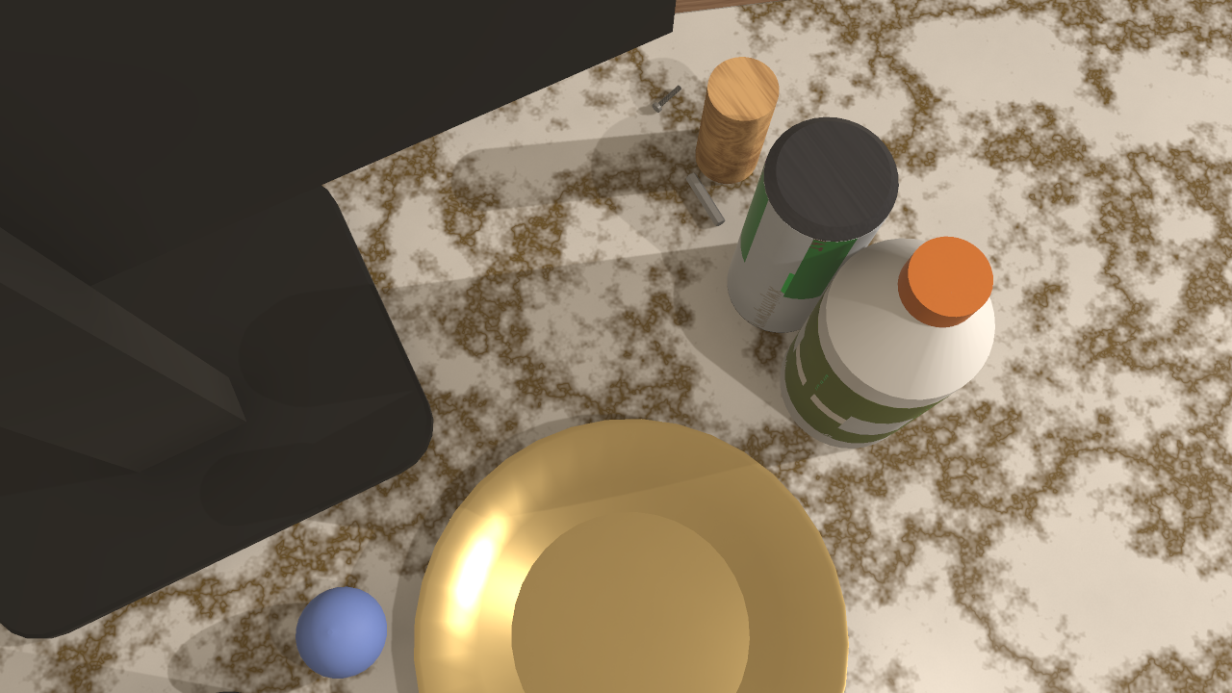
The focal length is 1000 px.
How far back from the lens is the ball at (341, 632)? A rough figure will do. 0.43 m
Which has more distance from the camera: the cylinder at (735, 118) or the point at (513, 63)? the cylinder at (735, 118)
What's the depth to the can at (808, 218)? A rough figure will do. 0.38 m
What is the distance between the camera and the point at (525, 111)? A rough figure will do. 0.54 m
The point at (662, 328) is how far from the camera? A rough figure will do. 0.51 m
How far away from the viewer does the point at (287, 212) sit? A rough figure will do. 0.52 m
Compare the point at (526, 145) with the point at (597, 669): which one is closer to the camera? the point at (597, 669)
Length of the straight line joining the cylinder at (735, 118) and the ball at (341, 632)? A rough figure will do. 0.29 m
